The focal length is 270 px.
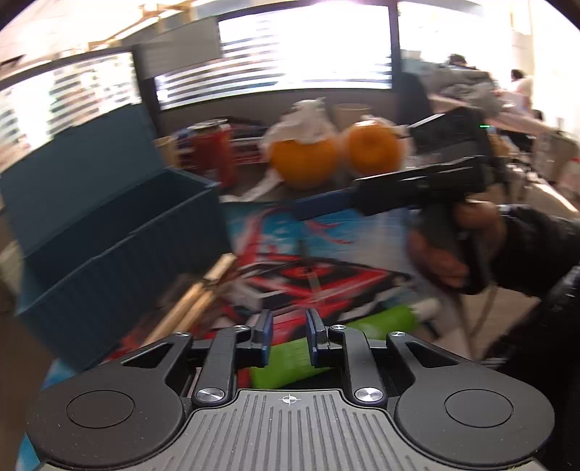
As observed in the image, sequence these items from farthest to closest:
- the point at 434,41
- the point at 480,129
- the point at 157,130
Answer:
1. the point at 434,41
2. the point at 157,130
3. the point at 480,129

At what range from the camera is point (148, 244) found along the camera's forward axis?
20.9cm

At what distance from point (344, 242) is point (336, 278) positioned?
0.059m

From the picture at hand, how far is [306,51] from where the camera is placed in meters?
0.473

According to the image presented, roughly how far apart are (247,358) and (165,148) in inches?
18.10

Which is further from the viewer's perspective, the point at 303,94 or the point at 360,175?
the point at 303,94

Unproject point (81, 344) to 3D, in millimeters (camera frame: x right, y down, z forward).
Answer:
(-191, 83, 185)

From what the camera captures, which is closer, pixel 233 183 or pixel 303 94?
pixel 233 183

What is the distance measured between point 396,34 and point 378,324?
0.572 metres

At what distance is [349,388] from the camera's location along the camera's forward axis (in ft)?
0.211

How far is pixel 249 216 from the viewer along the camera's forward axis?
36.2 centimetres

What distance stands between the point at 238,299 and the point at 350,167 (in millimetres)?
263

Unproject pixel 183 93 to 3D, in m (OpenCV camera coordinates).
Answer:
(-0.276, -0.413, 0.580)

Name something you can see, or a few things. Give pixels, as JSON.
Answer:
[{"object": "black sleeve", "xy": [540, 246]}]

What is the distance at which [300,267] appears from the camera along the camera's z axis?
0.921ft

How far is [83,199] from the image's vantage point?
0.780 ft

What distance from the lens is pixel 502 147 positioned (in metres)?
1.838

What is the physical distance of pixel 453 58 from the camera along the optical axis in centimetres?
156.5
